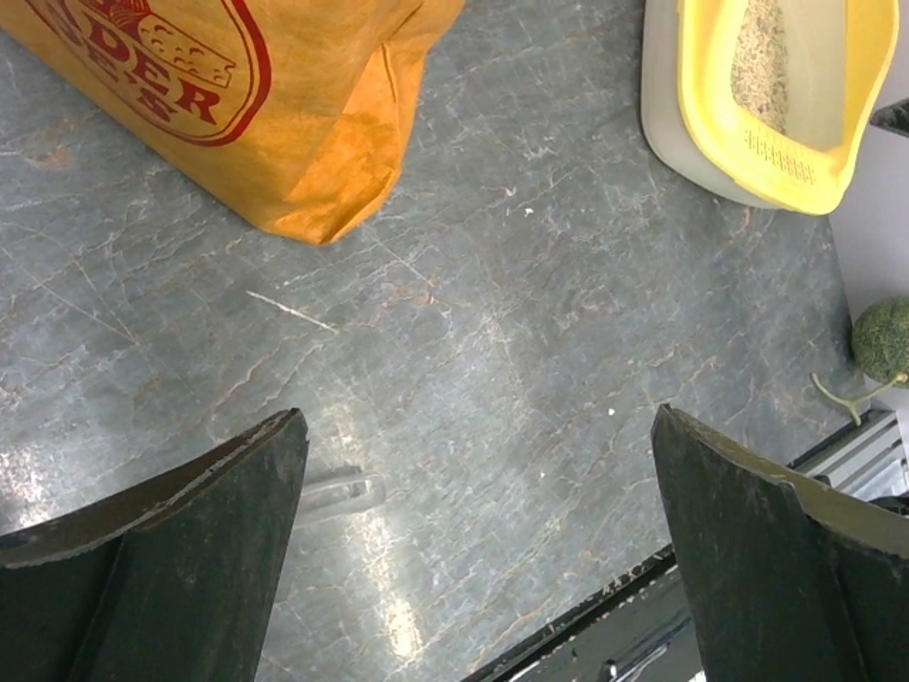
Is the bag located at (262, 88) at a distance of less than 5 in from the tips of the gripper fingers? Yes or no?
no
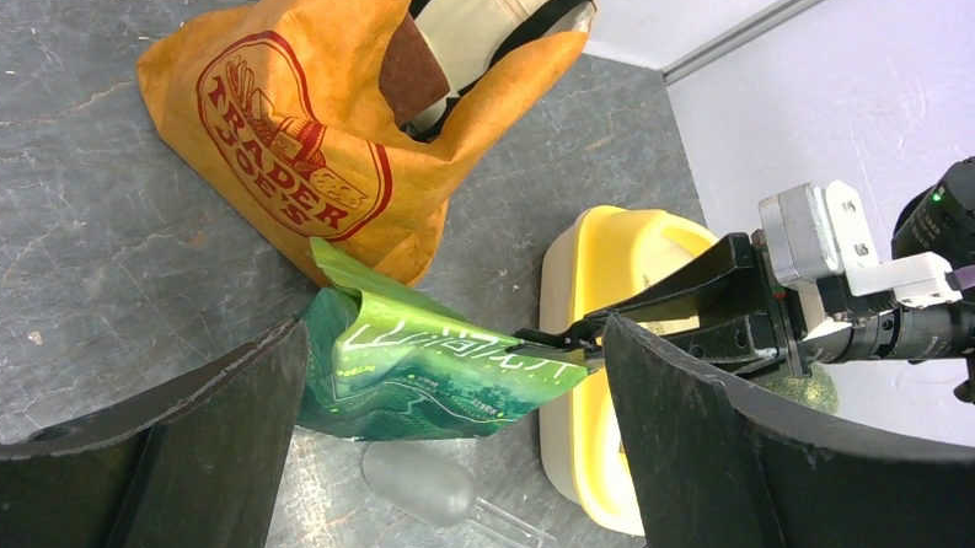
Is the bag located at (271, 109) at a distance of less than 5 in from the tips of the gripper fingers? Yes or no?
no
